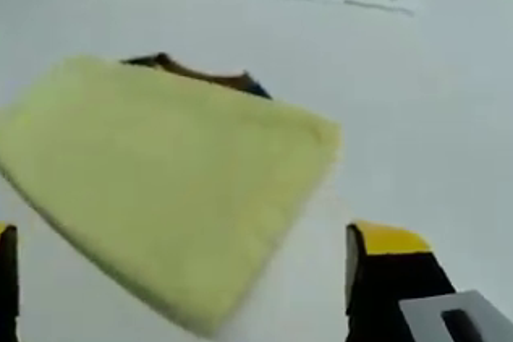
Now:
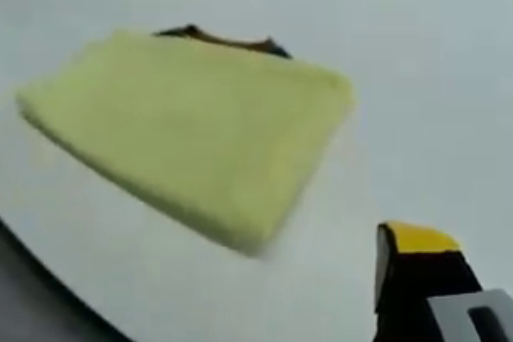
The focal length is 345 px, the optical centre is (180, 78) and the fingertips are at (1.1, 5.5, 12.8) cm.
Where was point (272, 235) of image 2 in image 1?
[232, 314]
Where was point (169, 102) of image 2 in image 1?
[128, 146]
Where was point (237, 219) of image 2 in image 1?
[192, 294]
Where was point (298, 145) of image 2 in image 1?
[269, 208]
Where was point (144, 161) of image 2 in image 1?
[95, 215]
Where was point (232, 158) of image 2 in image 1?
[191, 219]
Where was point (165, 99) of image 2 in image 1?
[125, 141]
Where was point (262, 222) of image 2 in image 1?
[220, 299]
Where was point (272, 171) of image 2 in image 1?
[236, 238]
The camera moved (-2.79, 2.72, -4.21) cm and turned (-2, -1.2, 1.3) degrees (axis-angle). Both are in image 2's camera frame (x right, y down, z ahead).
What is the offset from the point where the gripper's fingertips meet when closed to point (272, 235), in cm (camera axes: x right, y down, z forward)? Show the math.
Same point in image 1: (232, 314)
Lens distortion: too large to triangulate
Depth ≈ 22.2 cm
Right of the camera ≈ 6.6 cm
Down from the camera ≈ 11.2 cm
Offset = (right, down, depth) - fingertips = (6.6, 11.2, 22.2) - (1.1, 5.5, 12.8) = (5.5, 5.7, 9.4) cm
Between the fingers? no
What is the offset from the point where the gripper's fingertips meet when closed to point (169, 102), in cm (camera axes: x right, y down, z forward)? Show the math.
Same point in image 1: (128, 146)
Lens distortion: small
Without the rotation = (128, 146) rotated by (2, 1.2, -1.3) degrees = (137, 134)
Parallax in x = 137 - 169 = -32 px
Pixels from centre = 137 - 180 = -43 px
Depth = (focal length * move right - pixels from centre * move ahead) / parallax = (345 * (-2.79) - (-43) * (-4.21)) / (-32) = (-962.55 - 181.03) / (-32) = -1143.58 / (-32) = 35.7 cm
Right of the camera = (x - centre x) * depth / focal length = (169 - 180) * 35.7 / 345 = -1.1 cm
Down from the camera = (y - centre y) * depth / focal length = (102 - 78) * 35.7 / 345 = 2.5 cm
Offset = (right, down, depth) - fingertips = (-1.1, 2.5, 35.7) - (1.1, 5.5, 12.8) = (-2.2, -3.0, 22.9) cm
Between the fingers? no
